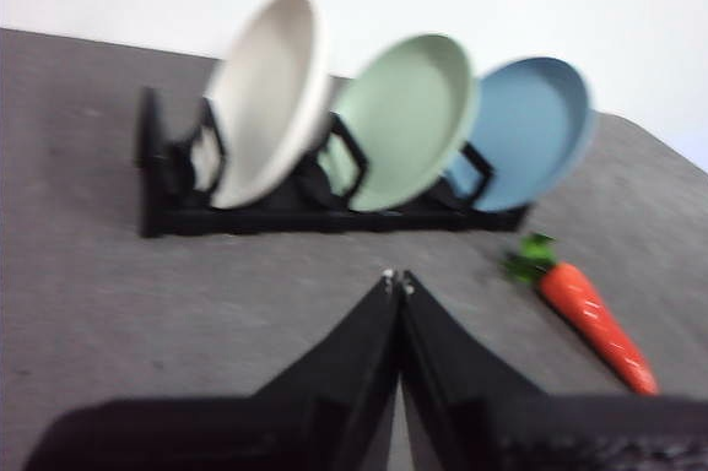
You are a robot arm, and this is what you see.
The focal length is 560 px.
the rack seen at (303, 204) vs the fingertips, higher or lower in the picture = Higher.
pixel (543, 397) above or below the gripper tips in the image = Below.
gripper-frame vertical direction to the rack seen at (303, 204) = Down.
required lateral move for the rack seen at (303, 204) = Left.
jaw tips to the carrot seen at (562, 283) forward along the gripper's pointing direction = 34.8 centimeters.
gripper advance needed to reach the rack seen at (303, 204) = 38.8 centimeters.
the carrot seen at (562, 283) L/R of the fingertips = Right.
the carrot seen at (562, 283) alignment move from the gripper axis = Right 15.7 centimeters and down 21.0 centimeters.
